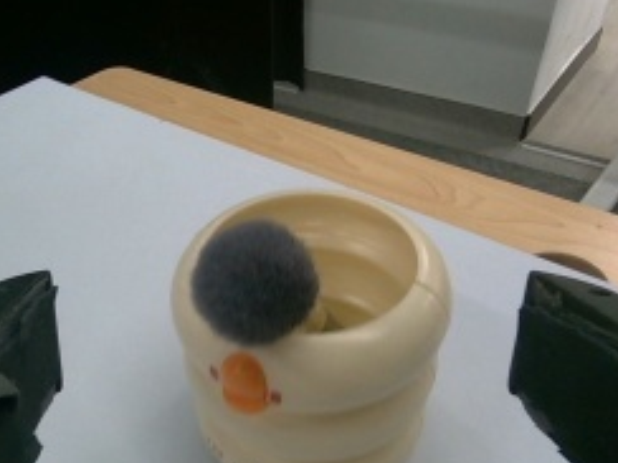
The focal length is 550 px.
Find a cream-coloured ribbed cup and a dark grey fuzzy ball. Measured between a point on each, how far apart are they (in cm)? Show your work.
Cream-coloured ribbed cup: at (312, 398), depth ≈ 17.7 cm
Dark grey fuzzy ball: at (254, 277), depth ≈ 14.7 cm
Gap in the image plane ≈ 4.4 cm
Depth gap = 17.7 - 14.7 = 3.0 cm
Straight-line distance = sqrt(gap in the image plane^2 + depth gap^2) = sqrt(4.4^2 + 3.0^2) = 5.3 cm
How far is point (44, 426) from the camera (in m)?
0.277
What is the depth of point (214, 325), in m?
0.156
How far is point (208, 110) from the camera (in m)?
0.561
